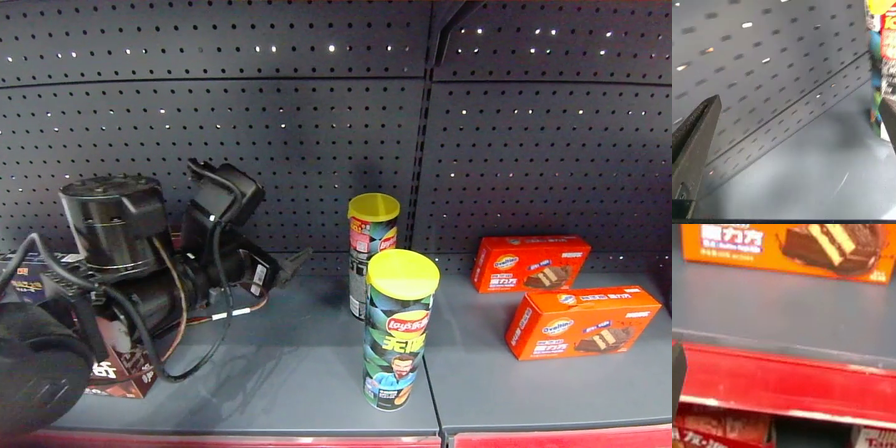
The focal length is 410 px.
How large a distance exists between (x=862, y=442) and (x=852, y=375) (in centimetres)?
37.5

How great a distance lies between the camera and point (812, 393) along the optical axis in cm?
27.5

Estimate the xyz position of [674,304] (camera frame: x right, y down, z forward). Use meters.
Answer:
(-0.078, -0.021, 0.300)

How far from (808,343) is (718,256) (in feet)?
0.397

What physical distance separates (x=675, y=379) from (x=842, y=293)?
23.4 centimetres

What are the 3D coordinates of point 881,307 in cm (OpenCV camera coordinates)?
(7.8, -2.2, 32.0)

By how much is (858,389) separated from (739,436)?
327 mm

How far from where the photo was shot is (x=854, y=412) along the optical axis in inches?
10.92

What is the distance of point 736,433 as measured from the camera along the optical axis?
563 millimetres

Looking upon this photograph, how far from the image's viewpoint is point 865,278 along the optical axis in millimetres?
347

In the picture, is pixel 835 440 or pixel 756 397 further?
pixel 835 440

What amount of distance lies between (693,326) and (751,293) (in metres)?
0.058

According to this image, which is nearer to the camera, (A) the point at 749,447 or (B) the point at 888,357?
(B) the point at 888,357

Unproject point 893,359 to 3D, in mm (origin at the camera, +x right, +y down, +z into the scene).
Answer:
(76, 16, 271)

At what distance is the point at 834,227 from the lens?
321mm

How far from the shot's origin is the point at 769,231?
12.92 inches

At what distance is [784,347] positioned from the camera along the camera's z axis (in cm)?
27.3

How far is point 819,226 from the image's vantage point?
1.056 ft

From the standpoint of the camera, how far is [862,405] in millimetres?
275
